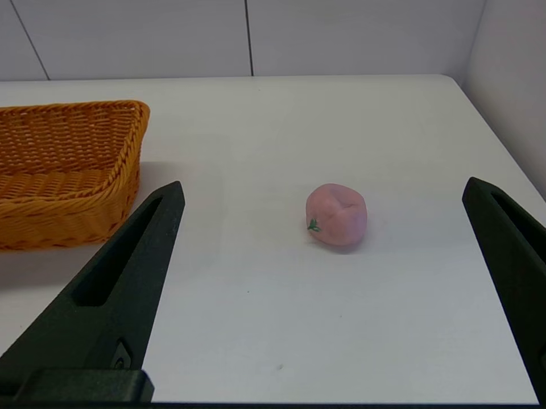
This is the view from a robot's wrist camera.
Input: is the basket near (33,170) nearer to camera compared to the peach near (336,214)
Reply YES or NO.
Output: NO.
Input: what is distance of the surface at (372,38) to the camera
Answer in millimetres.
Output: 616 mm.
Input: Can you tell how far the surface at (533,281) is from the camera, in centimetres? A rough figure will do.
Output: 9 cm.
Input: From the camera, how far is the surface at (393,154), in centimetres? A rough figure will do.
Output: 50 cm.
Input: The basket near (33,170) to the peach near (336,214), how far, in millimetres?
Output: 400 mm.
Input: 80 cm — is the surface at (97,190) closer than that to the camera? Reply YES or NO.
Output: YES.
